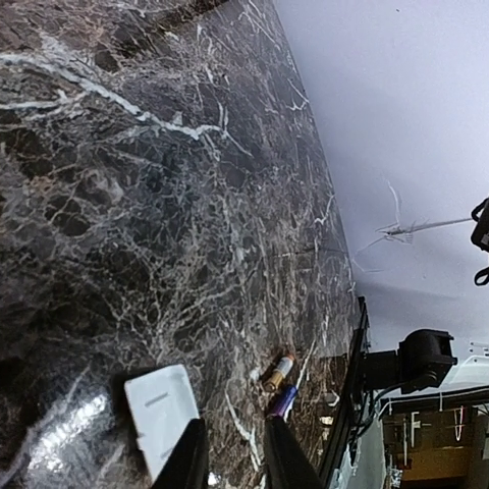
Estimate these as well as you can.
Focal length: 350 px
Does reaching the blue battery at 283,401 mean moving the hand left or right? right
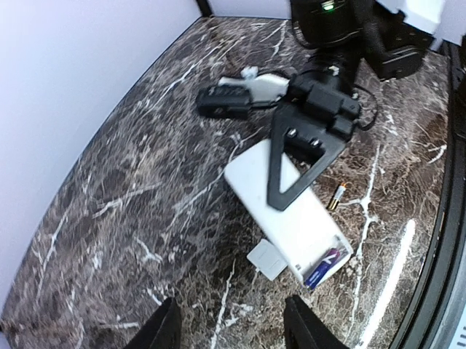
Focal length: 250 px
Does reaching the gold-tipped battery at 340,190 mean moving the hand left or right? right
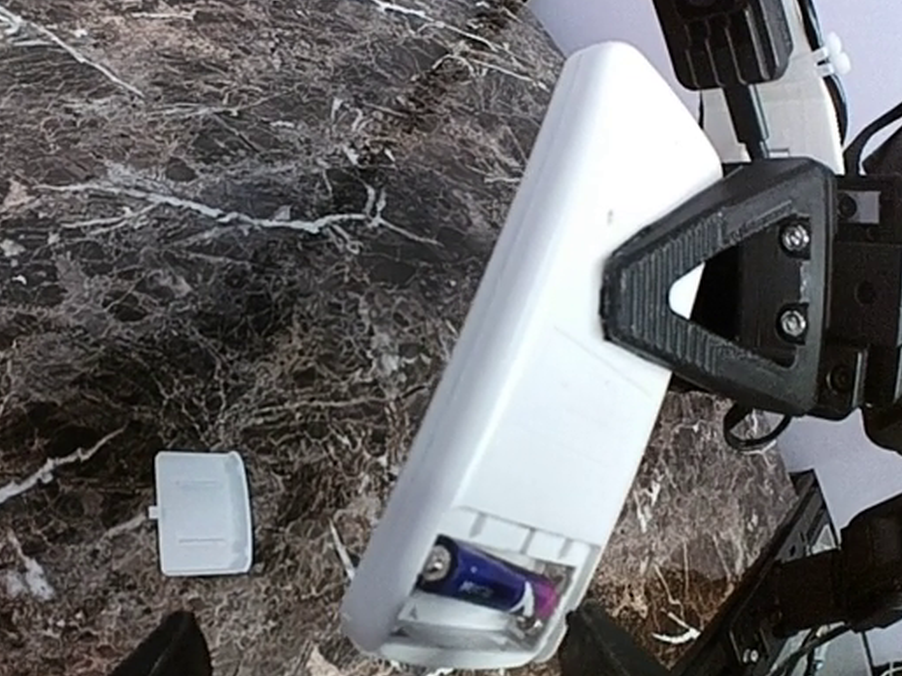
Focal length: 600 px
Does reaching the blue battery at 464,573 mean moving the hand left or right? right
